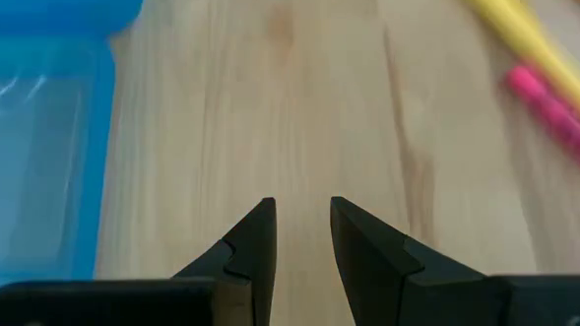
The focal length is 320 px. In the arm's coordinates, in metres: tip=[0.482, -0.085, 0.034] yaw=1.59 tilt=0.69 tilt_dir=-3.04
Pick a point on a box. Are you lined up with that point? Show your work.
Box: pixel (27, 119)
Where the gripper would land if lowered straight down: (299, 219)
Error right in the picture ≈ -0.139 m
Error up in the picture ≈ 0.054 m
Picture right, in the arm's axes = (cos(yaw), sin(yaw)) = (cos(1.59), sin(1.59)) = (-0.019, 1.000)
Picture up, in the arm's axes = (-sin(yaw), cos(yaw)) = (-1.000, -0.019)
Move = error right × picture right + error up × picture up = -0.139 × (-0.019, 1.000) + 0.054 × (-1.000, -0.019) = (-0.051, -0.140) m
Target = tip + move = (0.482, -0.085) + (-0.051, -0.140) = (0.431, -0.225) m
Distance to move = √((-0.051)² + (-0.140)²) = 0.149 m
Lined up (within 0.02 m)? 0.149 ≥ 0.02, so no
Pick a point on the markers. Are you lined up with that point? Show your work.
Markers: pixel (534, 61)
Where the gripper would land if lowered straight down: (299, 219)
Error right in the picture ≈ 0.107 m
Error up in the picture ≈ 0.066 m
Picture right, in the arm's axes = (cos(yaw), sin(yaw)) = (cos(1.59), sin(1.59)) = (-0.019, 1.000)
Picture up, in the arm's axes = (-sin(yaw), cos(yaw)) = (-1.000, -0.019)
Move = error right × picture right + error up × picture up = 0.107 × (-0.019, 1.000) + 0.066 × (-1.000, -0.019) = (-0.068, 0.106) m
Target = tip + move = (0.482, -0.085) + (-0.068, 0.106) = (0.414, 0.021) m
Distance to move = √((-0.068)² + 0.106²) = 0.126 m
Lined up (within 0.02 m)? 0.126 ≥ 0.02, so no
